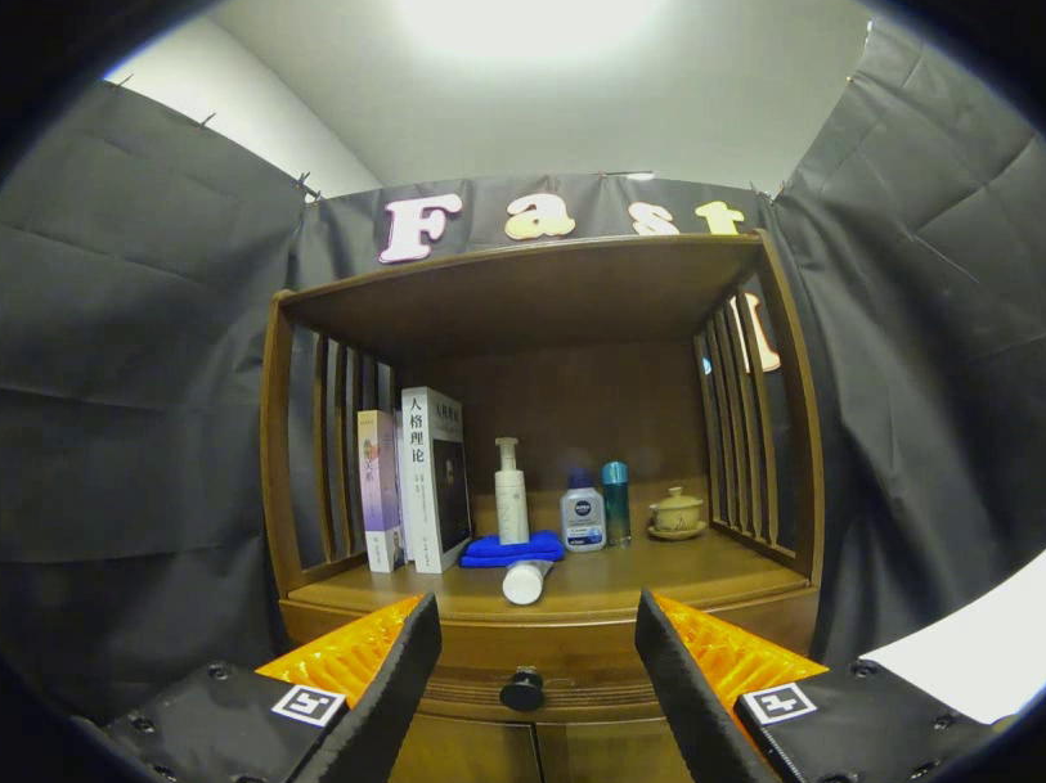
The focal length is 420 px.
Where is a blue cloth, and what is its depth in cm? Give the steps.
Pixel: (488, 553)
Opposite edges: (463, 553), (563, 545)
Apparent span = sqrt((563 - 463)**2 + (553 - 545)**2) = 100 px
True span ~ 13.1 cm
Depth = focal length * true span / apparent span = 420 * 13.1 / 100 = 55.0 cm
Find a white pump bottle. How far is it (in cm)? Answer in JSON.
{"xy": [511, 478], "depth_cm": 58.9}
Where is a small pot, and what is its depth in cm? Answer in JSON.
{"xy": [676, 514], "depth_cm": 56.9}
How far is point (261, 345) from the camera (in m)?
0.933
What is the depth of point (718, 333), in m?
0.545
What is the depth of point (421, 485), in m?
0.497
